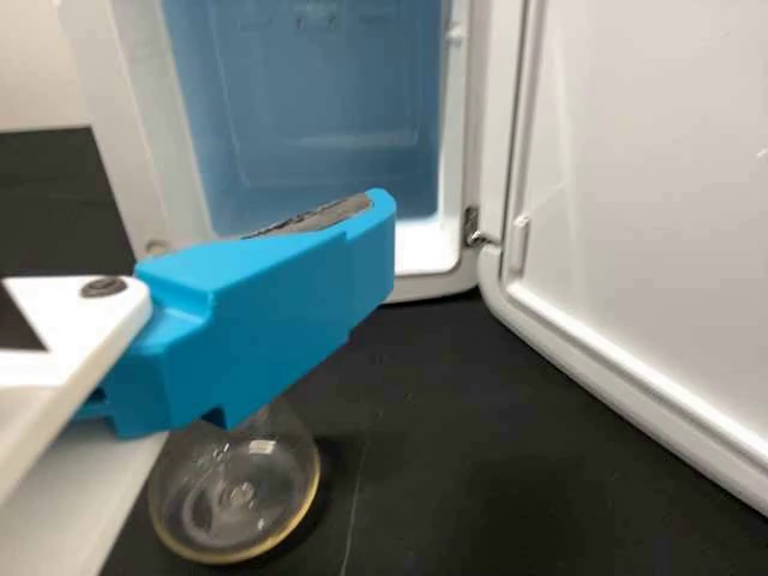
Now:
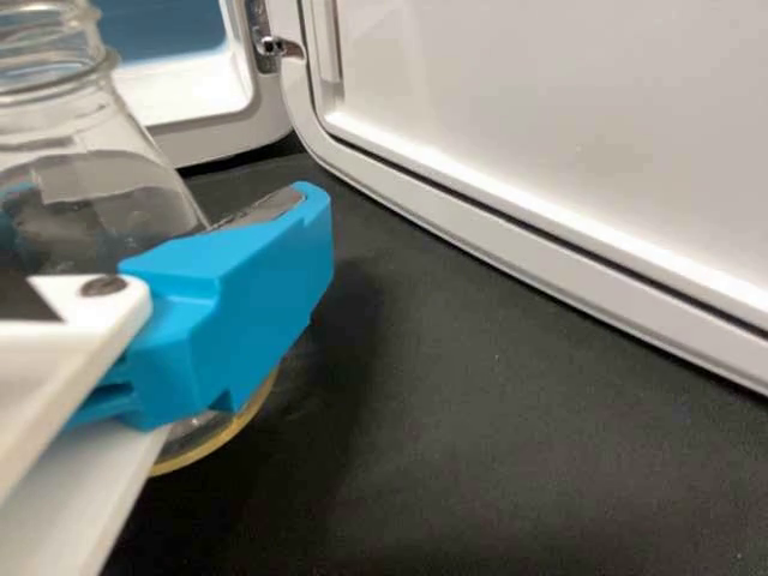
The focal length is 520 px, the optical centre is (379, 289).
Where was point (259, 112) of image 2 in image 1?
[458, 271]
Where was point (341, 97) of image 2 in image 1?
[520, 276]
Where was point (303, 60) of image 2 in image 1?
[498, 250]
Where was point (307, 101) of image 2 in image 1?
[495, 276]
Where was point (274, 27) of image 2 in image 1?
[481, 229]
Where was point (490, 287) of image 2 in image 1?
[612, 428]
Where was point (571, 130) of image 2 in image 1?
[676, 342]
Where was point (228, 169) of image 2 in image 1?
[428, 305]
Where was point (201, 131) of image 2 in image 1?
[417, 280]
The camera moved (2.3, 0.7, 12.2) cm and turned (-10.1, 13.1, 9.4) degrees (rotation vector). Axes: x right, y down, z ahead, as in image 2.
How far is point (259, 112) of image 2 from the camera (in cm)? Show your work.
Same point in image 1: (458, 271)
Lens distortion: small
With the camera's turn undone = (458, 271) rotated by (10.1, -13.1, -9.4) degrees = (327, 175)
Shift in x = 327 − 259 = 68 px
Pixels from centre = 327 − 379 = -52 px
Depth = (focal length × move right − pixels from centre × move ahead) ÷ shift = (520 × 2.3 − (-52) × 12.2) ÷ 68 = (1196 − (-634.4)) ÷ 68 = 1830.4 ÷ 68 = 26.9 cm
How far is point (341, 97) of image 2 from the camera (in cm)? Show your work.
Same point in image 1: (520, 276)
Lens distortion: small
With the camera's turn undone = (520, 276) rotated by (10.1, -13.1, -9.4) degrees = (388, 172)
Shift in y = 172 − 97 = 75 px
Pixels from centre = 172 − 289 = -117 px
Depth = (focal length × move down − pixels from centre × move ahead) ÷ shift = (520 × 0.7 − (-117) × 12.2) ÷ 75 = (364 − (-1427.4)) ÷ 75 = 1791.4 ÷ 75 = 23.9 cm
